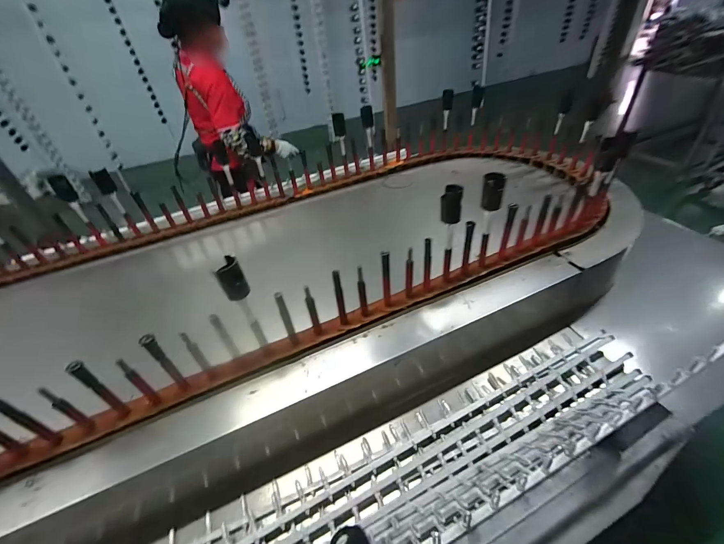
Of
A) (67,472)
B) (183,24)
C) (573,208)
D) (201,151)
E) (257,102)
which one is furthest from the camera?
(257,102)

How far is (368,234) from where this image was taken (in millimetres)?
1356

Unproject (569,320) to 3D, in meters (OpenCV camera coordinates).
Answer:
(0.533, 0.124, 0.843)

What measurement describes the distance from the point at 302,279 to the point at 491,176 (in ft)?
2.860

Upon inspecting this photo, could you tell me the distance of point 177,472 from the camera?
0.659m

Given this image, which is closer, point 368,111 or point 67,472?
point 67,472

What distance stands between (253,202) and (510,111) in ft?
3.307

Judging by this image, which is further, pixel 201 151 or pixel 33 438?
pixel 201 151

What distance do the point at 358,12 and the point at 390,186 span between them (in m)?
1.885

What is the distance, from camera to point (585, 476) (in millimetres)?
618

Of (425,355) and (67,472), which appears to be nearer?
(67,472)

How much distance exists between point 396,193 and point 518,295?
0.669 metres

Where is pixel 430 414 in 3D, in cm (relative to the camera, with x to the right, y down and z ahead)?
(14.8, 30.8, 71.1)

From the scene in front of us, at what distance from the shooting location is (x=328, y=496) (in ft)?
2.019

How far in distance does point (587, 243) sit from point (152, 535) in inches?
46.11

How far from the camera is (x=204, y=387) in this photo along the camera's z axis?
0.595m

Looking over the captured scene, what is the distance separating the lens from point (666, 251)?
1.097m

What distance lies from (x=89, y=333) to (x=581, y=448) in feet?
3.257

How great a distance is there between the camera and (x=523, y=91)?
1178 mm

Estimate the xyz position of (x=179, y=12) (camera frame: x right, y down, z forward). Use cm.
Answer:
(-79.4, -112.9, 143.4)

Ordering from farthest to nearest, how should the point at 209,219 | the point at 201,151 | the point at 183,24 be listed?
the point at 201,151 → the point at 183,24 → the point at 209,219

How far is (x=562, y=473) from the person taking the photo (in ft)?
2.036

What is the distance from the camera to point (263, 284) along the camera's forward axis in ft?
4.135
